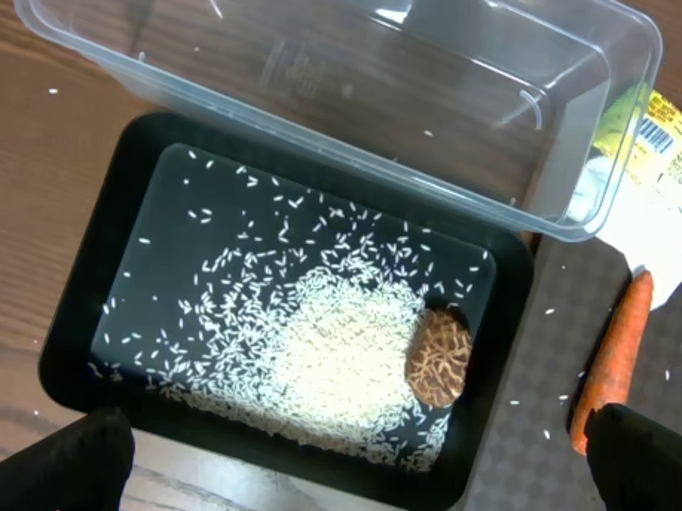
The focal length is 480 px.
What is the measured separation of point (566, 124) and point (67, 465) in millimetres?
338

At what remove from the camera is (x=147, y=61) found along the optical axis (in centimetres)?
33.6

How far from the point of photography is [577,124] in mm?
307

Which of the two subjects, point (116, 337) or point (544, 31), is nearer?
point (544, 31)

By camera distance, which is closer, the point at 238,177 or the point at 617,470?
the point at 617,470

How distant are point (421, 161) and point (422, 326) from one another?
11.6 cm

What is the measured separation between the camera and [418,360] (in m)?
0.316

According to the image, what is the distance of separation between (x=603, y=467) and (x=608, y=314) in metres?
0.294

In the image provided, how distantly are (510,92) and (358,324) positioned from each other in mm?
200

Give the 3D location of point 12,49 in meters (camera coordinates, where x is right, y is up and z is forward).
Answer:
(-0.221, 0.139, 0.333)

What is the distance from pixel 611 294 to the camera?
1.128 ft

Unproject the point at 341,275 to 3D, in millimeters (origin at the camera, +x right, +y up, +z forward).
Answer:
(0, -14, 335)

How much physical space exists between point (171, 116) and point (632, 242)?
0.327 metres

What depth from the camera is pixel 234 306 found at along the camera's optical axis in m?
0.331

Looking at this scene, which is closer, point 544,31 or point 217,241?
point 544,31

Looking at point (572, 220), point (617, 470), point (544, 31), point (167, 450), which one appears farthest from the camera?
point (167, 450)

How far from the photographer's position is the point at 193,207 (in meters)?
0.332

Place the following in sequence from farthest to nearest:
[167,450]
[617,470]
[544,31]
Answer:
[167,450] → [544,31] → [617,470]

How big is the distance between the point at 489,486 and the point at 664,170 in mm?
251

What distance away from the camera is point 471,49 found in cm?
33.6

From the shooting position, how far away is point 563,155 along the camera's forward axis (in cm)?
31.0

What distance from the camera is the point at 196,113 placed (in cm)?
29.8

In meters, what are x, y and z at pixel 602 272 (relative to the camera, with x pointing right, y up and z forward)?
(0.192, -0.013, 0.344)
